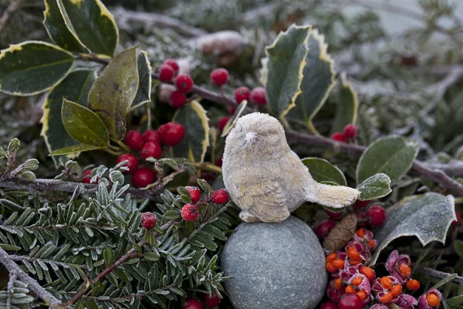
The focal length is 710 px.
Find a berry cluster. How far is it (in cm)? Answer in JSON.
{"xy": [148, 151], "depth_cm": 40.7}
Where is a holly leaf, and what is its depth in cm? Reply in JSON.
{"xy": [314, 81], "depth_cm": 46.4}
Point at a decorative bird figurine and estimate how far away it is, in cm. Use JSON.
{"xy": [272, 173], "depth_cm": 37.4}
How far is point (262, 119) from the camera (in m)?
0.37
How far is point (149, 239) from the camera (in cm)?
36.3
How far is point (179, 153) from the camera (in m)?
0.44
